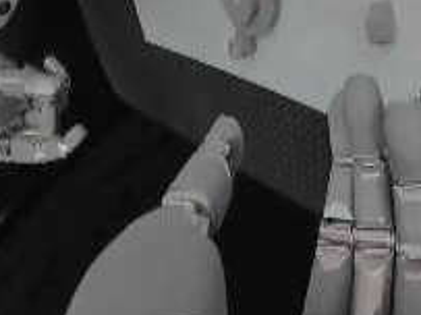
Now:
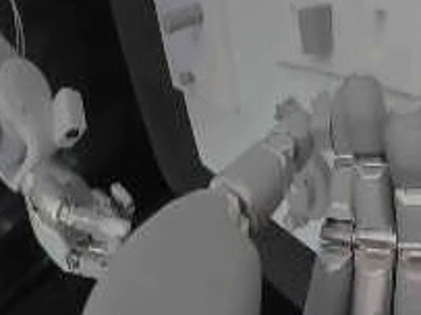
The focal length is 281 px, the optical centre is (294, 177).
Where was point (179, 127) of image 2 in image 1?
[122, 12]
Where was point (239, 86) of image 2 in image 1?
out of view
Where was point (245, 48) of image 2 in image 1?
out of view
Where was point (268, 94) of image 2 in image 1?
out of view
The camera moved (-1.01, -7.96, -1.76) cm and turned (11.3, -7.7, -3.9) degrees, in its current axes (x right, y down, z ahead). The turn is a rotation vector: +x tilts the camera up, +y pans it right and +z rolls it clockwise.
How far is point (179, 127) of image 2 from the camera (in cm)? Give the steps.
Match in image 1: (122, 12)
Lens distortion: too large to triangulate
Depth ≈ 46.5 cm
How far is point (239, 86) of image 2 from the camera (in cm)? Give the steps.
Match in image 1: out of view, so can't triangulate
Depth ≈ 26.5 cm
